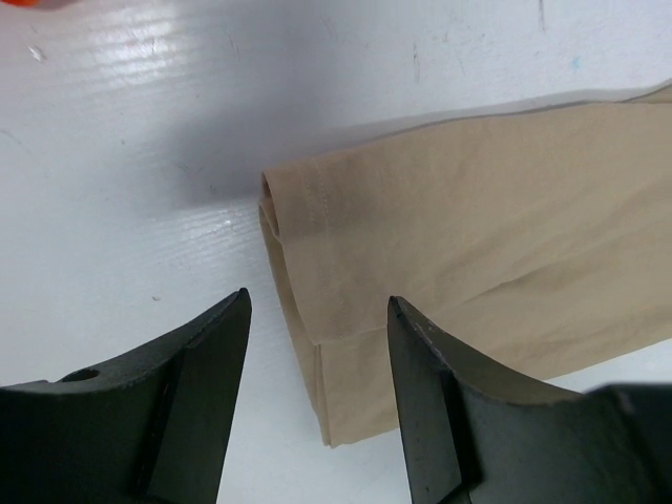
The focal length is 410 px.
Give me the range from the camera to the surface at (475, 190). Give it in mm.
About 202 mm from the camera.

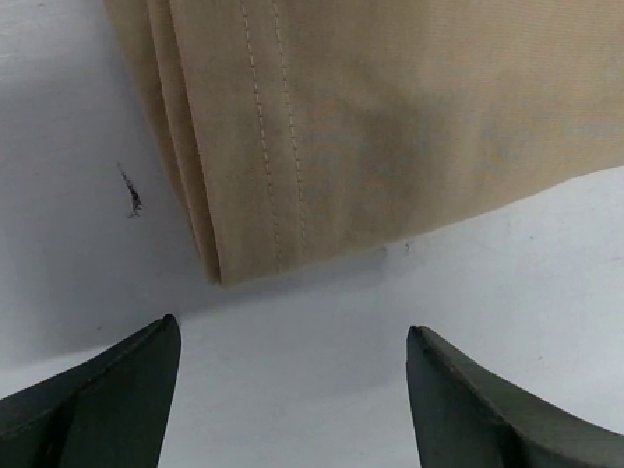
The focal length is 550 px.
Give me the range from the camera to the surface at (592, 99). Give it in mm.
About 140 mm from the camera.

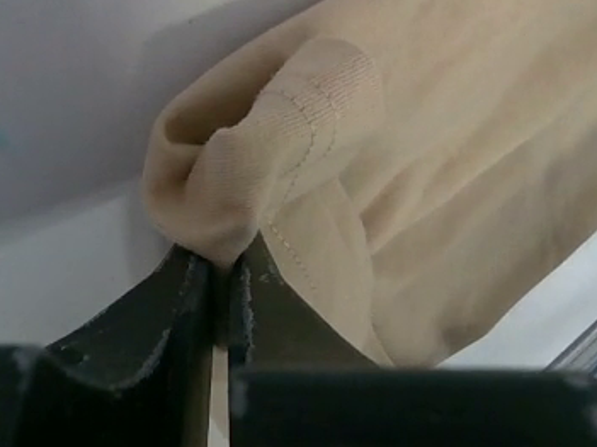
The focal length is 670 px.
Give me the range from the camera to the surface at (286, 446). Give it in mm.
About 32 mm from the camera.

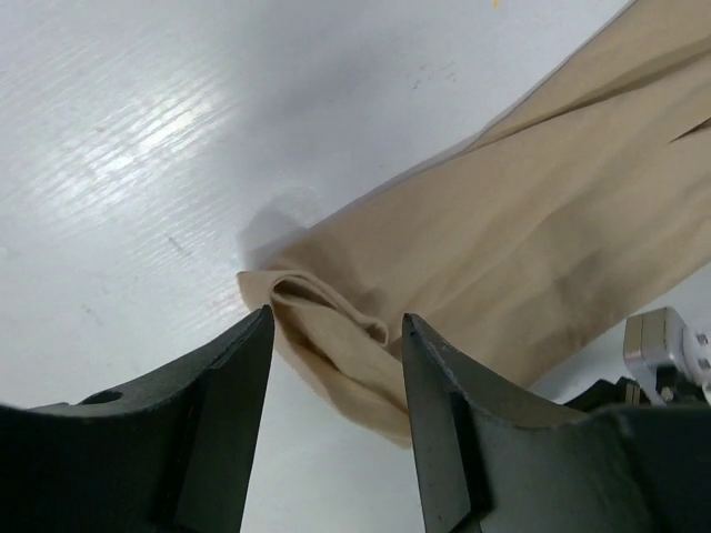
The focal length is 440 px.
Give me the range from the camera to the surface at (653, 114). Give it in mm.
About 271 mm from the camera.

